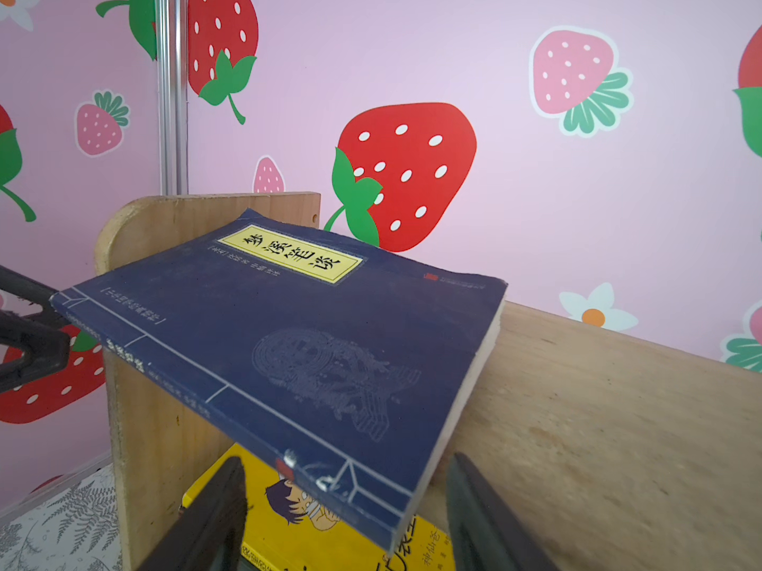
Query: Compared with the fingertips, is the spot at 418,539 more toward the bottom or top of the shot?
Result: The spot at 418,539 is nearer the bottom of the shot than the fingertips.
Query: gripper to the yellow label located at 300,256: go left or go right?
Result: My answer: left.
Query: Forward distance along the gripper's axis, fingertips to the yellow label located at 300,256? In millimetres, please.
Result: Around 130 mm forward.
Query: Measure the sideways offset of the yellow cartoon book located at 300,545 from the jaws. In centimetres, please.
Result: Close to 2.9 cm to the left.
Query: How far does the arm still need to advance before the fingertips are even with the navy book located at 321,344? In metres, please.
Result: The navy book located at 321,344: 0.051 m.
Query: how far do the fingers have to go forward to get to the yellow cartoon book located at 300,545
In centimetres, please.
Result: 7.7 cm forward.
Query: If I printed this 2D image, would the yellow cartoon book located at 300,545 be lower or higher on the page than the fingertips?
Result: The yellow cartoon book located at 300,545 is lower in the 2D image.
